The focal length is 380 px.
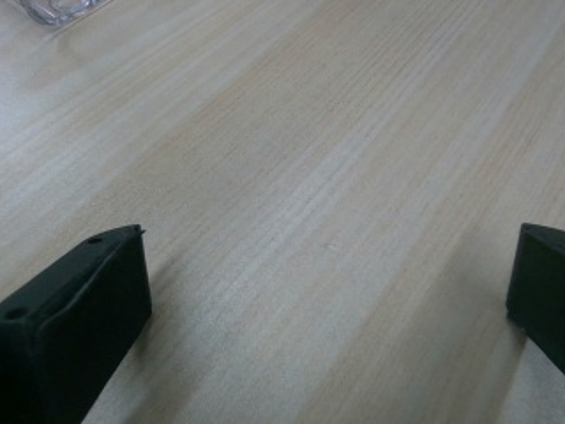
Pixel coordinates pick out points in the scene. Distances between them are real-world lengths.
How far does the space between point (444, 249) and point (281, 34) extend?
0.10 meters

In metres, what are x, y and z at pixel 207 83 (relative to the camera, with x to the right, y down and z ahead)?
(-0.028, -0.048, 0.143)

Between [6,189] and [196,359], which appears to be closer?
[196,359]

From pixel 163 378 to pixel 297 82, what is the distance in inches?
4.22

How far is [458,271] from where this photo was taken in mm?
108

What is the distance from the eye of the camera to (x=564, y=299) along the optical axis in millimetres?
71

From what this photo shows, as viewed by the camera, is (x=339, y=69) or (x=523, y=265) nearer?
(x=523, y=265)

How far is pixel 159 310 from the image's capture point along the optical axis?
4.17 inches

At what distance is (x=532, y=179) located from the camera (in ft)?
0.40

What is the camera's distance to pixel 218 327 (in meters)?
0.10

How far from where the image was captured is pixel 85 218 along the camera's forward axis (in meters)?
0.12

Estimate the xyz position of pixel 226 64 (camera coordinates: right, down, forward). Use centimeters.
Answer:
(-2.1, -5.7, 14.8)

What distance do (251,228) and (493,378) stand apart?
0.251 feet

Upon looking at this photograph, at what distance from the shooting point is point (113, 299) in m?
0.07

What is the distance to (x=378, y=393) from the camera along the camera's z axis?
9.4cm

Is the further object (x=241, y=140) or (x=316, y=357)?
(x=241, y=140)

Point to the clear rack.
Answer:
(55, 7)
